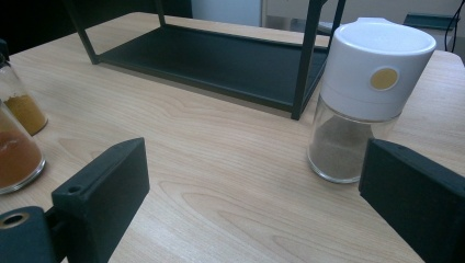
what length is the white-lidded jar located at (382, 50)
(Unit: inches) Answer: I'd guess 4.8 inches.
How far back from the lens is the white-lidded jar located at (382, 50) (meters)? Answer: 0.125 meters, roughly.
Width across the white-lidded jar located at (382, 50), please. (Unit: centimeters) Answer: About 5.2 centimeters, judging by the image.
